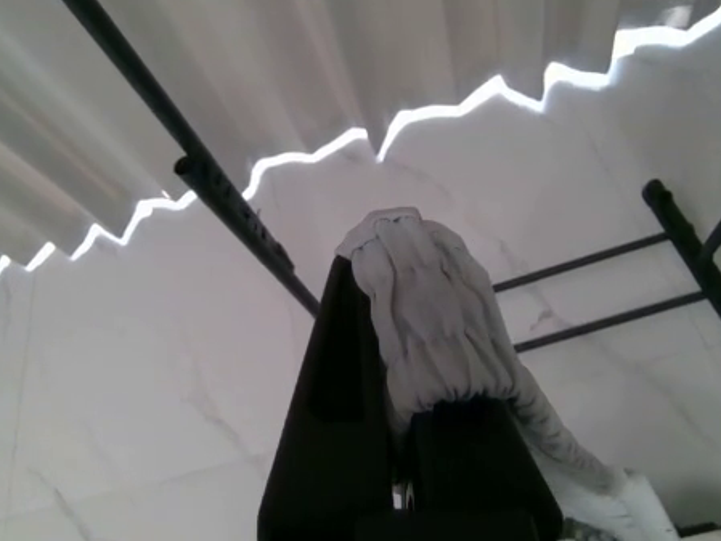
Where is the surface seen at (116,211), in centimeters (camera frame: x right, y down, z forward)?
(-71.1, -17.4, 147.6)

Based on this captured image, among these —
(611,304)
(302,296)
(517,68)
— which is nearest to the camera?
(302,296)

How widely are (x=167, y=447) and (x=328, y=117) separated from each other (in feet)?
3.01

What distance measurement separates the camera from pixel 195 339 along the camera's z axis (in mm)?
1307

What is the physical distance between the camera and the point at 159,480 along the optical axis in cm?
117.0

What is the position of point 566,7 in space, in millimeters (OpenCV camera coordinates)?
(465, -598, 1200)

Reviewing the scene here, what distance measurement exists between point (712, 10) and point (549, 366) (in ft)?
3.22

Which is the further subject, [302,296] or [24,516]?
[24,516]

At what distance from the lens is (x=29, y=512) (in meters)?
1.21

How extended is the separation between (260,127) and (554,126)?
0.75m

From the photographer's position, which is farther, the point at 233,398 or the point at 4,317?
the point at 4,317

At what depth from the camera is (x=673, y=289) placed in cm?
108.7

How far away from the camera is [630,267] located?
1128mm

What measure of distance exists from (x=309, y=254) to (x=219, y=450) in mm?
520

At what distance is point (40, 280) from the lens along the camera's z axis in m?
1.52

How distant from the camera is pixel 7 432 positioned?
1319 millimetres

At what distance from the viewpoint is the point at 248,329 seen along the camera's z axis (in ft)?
4.21

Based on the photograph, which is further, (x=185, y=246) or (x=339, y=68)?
(x=185, y=246)

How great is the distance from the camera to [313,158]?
1464 mm

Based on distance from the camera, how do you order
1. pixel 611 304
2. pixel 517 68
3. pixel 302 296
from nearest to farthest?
pixel 302 296
pixel 611 304
pixel 517 68

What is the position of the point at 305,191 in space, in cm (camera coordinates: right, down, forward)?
(-15.0, -21.6, 142.6)

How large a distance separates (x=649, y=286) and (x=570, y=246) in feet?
0.57

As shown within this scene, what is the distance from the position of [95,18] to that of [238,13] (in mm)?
745
